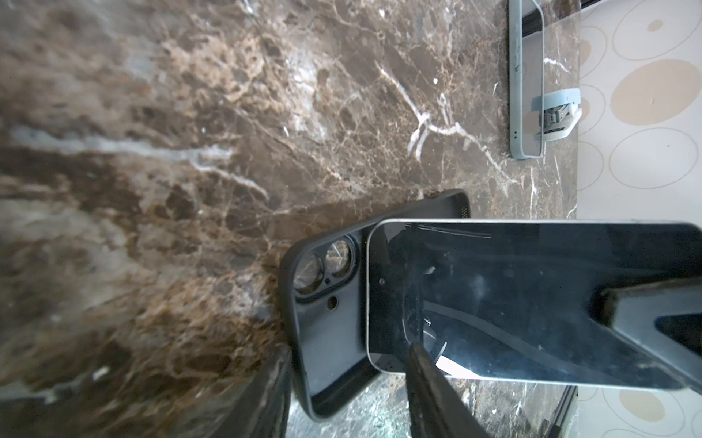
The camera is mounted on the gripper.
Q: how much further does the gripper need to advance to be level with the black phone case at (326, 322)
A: Close to 1.7 cm.
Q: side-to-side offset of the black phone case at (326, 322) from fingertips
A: Close to 0.8 cm left.
